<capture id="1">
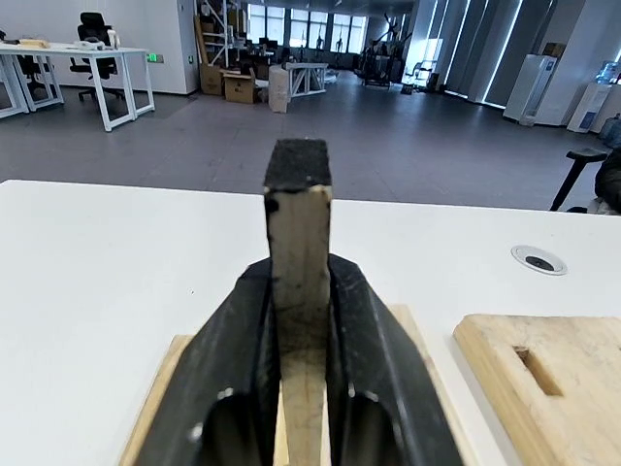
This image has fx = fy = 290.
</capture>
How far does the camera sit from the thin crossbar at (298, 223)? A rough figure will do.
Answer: 60 mm.
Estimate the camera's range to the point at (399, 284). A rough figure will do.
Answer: 289 mm.
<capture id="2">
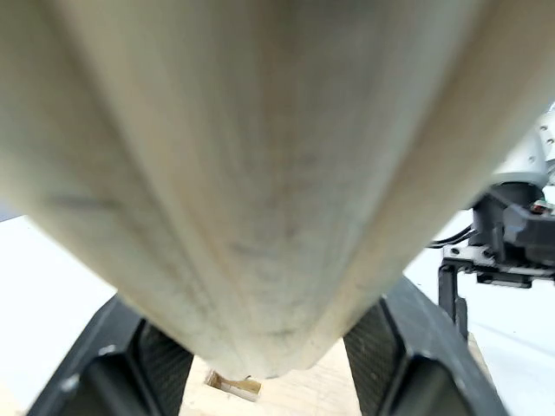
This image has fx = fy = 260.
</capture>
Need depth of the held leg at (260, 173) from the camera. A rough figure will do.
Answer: 38 mm.
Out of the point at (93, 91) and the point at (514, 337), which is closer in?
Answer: The point at (93, 91).
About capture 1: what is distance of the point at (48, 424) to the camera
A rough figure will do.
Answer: 161 mm.
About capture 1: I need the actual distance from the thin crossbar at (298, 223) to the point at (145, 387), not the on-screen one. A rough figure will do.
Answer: 183 mm.
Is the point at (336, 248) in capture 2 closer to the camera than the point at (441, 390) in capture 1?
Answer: Yes.
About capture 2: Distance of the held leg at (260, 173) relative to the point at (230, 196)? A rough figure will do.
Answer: 6 mm.
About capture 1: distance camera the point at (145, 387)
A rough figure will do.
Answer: 183 mm.
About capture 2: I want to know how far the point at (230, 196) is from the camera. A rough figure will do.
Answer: 39 mm.
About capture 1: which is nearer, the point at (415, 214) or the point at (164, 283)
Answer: The point at (164, 283).
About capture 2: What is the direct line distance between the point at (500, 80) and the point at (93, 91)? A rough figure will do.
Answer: 52 mm.
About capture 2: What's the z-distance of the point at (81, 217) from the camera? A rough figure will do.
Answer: 40 mm.
